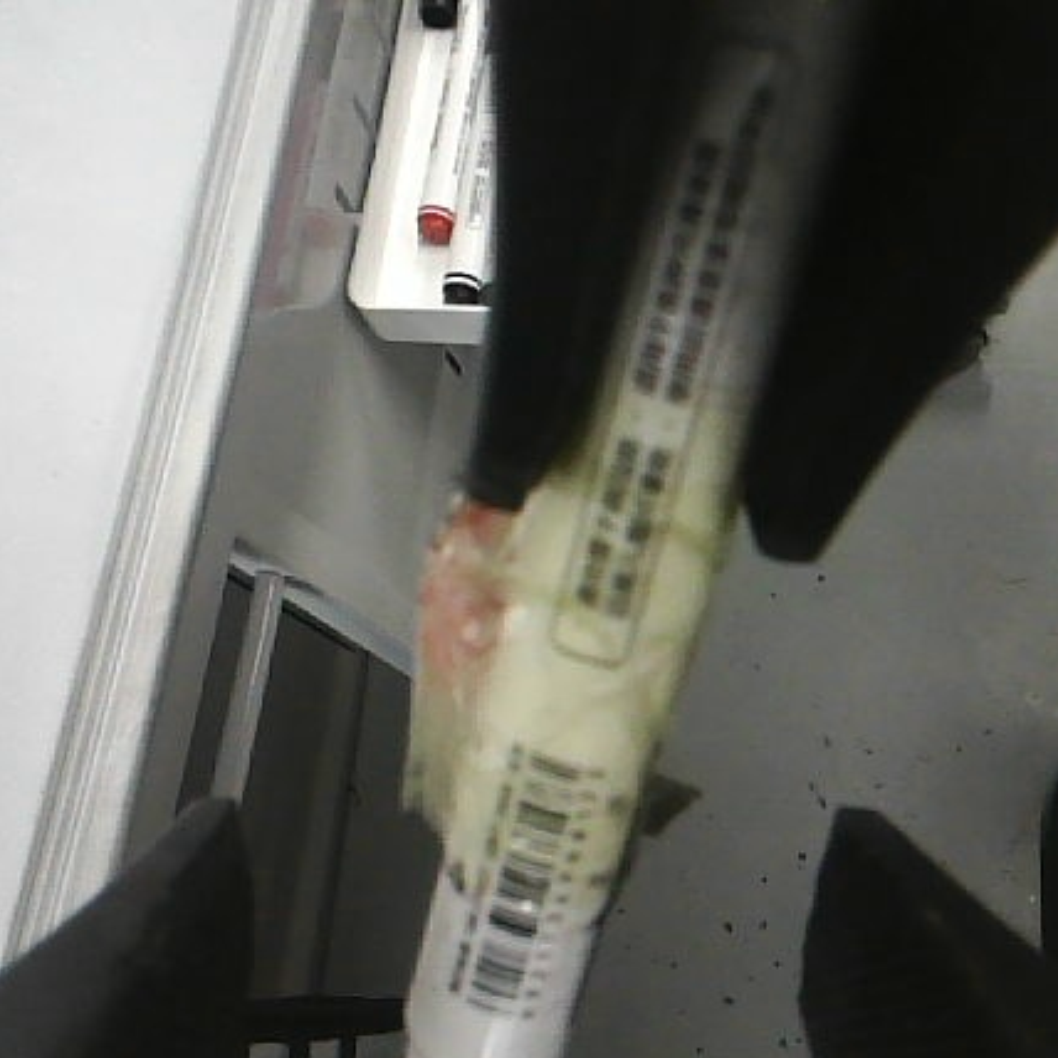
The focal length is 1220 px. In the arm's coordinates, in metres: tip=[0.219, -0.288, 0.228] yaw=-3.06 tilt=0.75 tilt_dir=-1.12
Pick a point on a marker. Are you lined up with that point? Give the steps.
Marker: pixel (451, 134)
Going straight down, the gripper lands at: (528, 890)
Offset right in the image: about -0.117 m
Offset up in the image: about 0.301 m
Image right, in the arm's axes = (cos(yaw), sin(yaw)) = (cos(-3.06), sin(-3.06)) = (-0.997, -0.082)
Image up, in the arm's axes = (-sin(yaw), cos(yaw)) = (0.082, -0.997)
Move = offset right * image right + offset up * image up = -0.117 * (-0.997, -0.082) + 0.301 * (0.082, -0.997) = (0.141, -0.291) m
New position = tip + move = (0.219, -0.288) + (0.141, -0.291) = (0.360, -0.579) m
Distance to move = sqrt(0.141^2 + (-0.291)^2) = 0.323 m
Lined up (within 0.02 m)? 0.323 >= 0.02, so no
